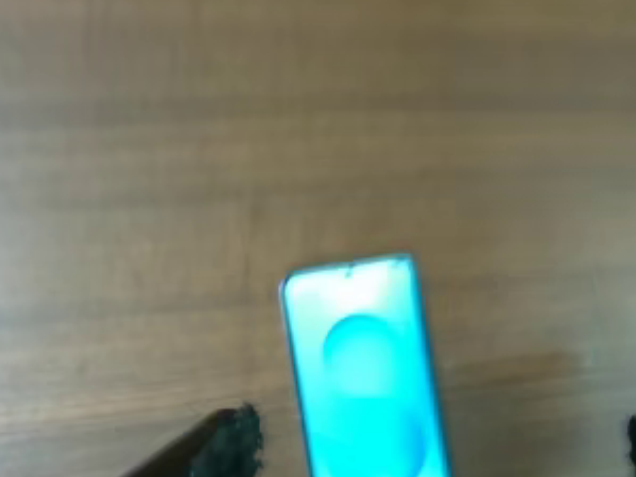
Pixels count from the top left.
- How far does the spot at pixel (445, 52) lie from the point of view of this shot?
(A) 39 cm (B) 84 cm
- A
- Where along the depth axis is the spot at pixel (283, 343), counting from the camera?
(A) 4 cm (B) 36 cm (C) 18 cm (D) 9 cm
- B
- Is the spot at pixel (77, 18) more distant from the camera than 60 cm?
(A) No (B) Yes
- A
